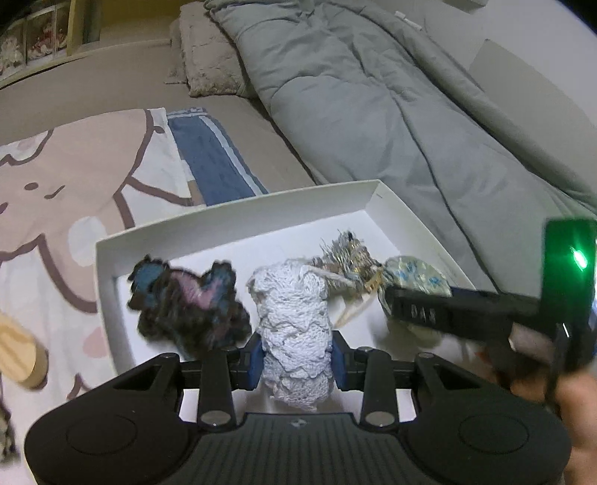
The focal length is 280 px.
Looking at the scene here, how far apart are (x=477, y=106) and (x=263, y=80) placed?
43.2cm

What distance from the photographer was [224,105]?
1.569ft

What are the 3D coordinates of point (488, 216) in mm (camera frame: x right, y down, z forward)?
(220, -63, 261)

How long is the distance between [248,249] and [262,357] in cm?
15.1

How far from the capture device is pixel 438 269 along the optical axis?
286 millimetres

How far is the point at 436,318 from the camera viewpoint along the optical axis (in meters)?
0.158

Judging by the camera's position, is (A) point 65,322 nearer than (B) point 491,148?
Yes

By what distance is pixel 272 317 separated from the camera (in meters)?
0.125

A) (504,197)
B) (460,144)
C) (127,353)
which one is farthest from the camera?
(460,144)

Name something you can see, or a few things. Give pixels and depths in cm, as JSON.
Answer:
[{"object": "rumpled grey duvet", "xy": [373, 123], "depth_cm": 33.7}, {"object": "cartoon-print blanket", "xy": [75, 187], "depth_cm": 23.8}, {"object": "shallow white box", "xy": [239, 224], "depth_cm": 24.8}]

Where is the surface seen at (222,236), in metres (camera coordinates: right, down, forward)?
(-0.069, -0.032, 0.246)

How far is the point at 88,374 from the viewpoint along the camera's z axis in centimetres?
15.8

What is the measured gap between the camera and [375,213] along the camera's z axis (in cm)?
33.9

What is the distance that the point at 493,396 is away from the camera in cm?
5.9

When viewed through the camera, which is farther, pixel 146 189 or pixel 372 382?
pixel 146 189

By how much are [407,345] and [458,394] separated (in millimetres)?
197

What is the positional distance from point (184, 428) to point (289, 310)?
0.078m

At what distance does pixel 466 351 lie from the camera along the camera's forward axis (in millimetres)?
261
